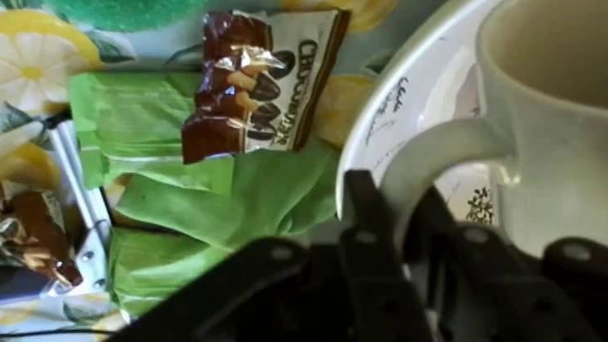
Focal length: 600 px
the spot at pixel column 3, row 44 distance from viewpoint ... 33.4 cm
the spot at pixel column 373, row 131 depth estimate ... 34.6 cm
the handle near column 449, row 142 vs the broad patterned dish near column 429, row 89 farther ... the broad patterned dish
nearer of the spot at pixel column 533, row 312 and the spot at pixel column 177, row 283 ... the spot at pixel column 533, row 312
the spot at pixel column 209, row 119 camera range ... 36.7 cm
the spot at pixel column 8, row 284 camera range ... 45.0 cm
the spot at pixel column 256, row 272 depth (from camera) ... 11.3 cm
